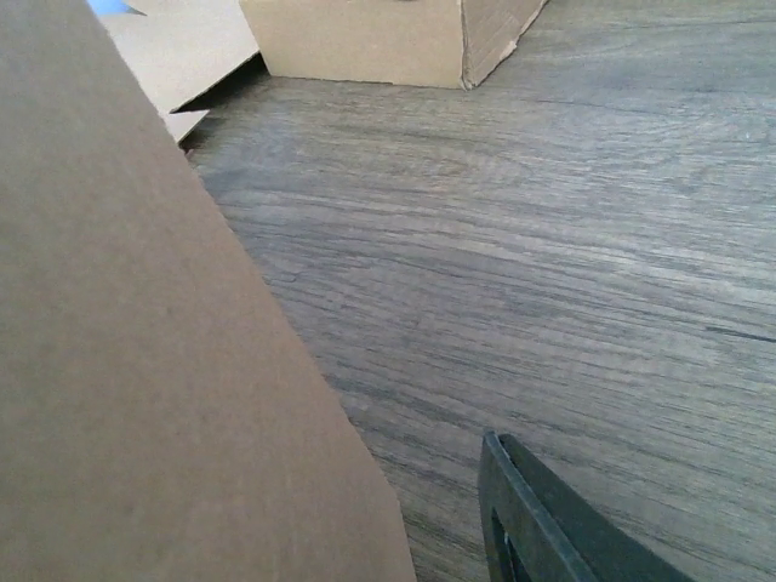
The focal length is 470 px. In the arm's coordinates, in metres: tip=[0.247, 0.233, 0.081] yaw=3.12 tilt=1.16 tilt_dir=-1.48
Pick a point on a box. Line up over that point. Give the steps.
Box: pixel (427, 43)
Spot straight below the gripper: (447, 544)
Error right in the image ≈ 0.013 m (as if seen from straight overhead; perspective puts the point's pixel left of the landing spot)
Error up in the image ≈ 0.275 m
Image right, in the arm's axes = (cos(yaw), sin(yaw)) = (cos(3.12), sin(3.12)) = (-1.000, 0.022)
Image up, in the arm's axes = (-sin(yaw), cos(yaw)) = (-0.022, -1.000)
Move = error right × image right + error up × image up = 0.013 × (-1.000, 0.022) + 0.275 × (-0.022, -1.000) = (-0.019, -0.275) m
Target = tip + move = (0.247, 0.233) + (-0.019, -0.275) = (0.228, -0.042) m
Length of the move = √((-0.019)² + (-0.275)²) = 0.276 m
Lined up to begin with (within 0.02 m)? 0.276 ≥ 0.02, so no
